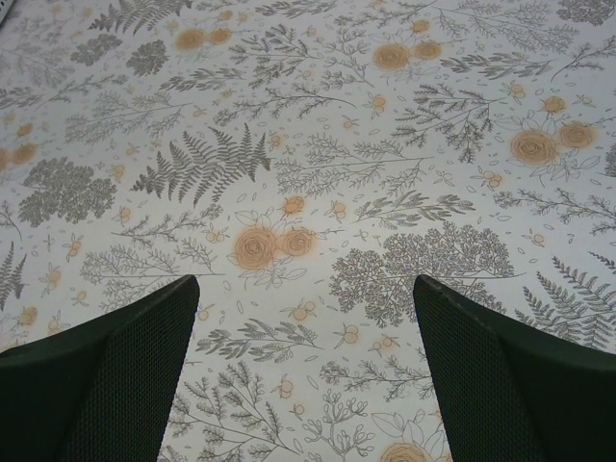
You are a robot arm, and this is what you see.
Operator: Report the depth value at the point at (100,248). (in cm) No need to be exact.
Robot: About 39 cm
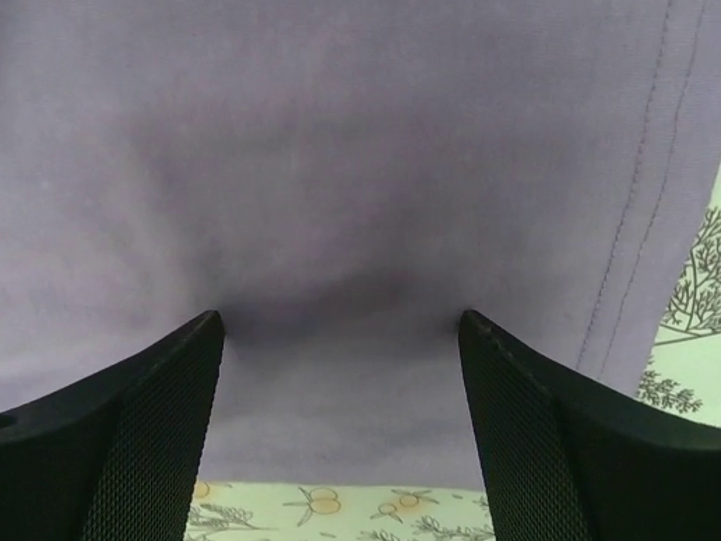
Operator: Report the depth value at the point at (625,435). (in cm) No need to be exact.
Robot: About 7 cm
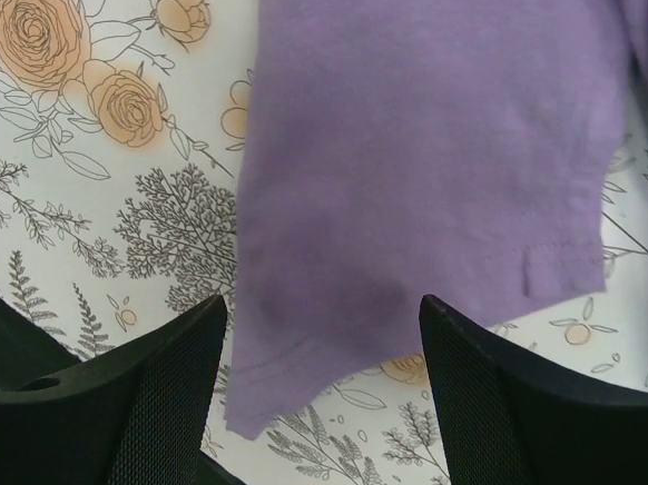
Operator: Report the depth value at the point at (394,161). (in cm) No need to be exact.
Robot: About 15 cm
